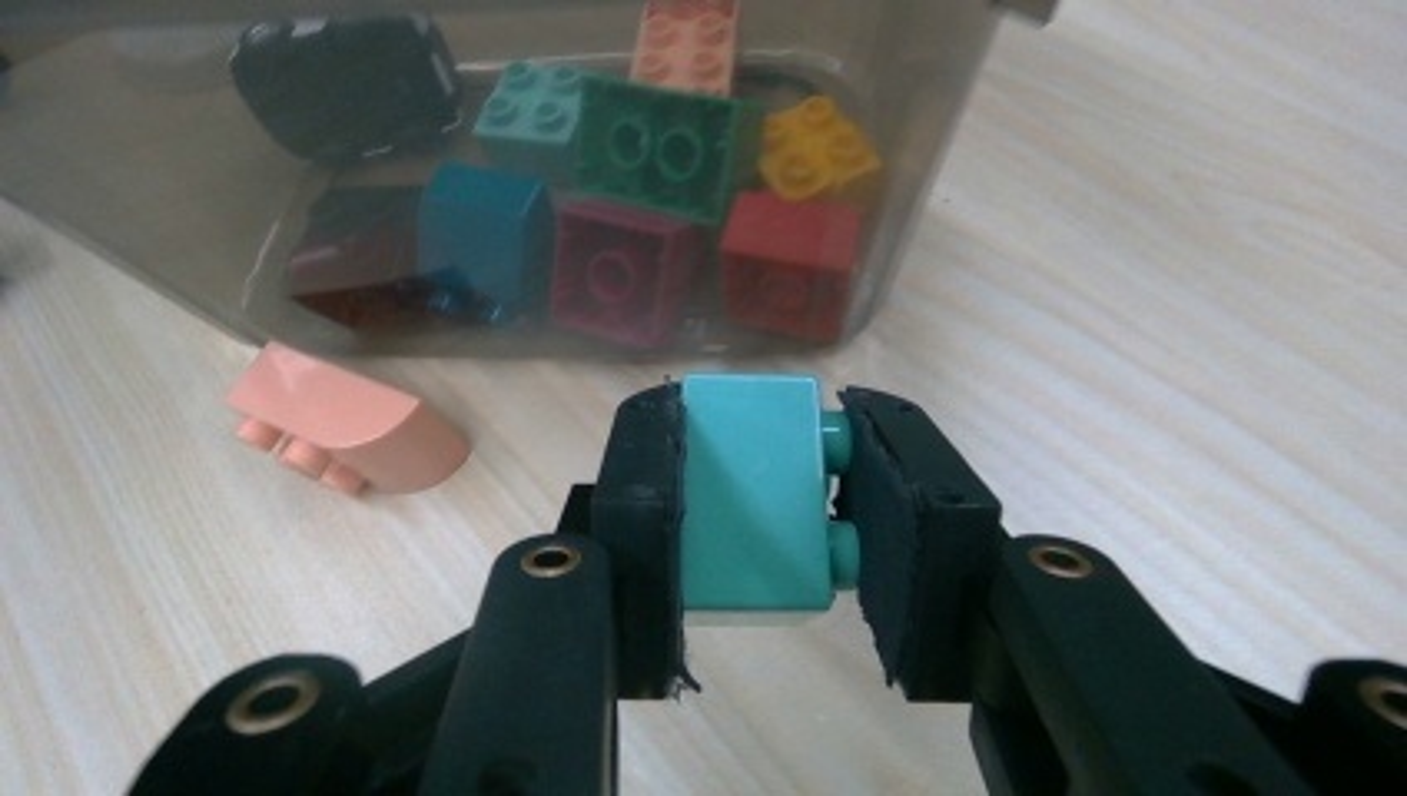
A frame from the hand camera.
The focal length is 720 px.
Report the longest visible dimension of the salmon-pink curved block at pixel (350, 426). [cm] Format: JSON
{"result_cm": 5.5}
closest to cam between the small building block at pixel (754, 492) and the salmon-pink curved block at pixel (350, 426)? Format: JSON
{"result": "small building block"}
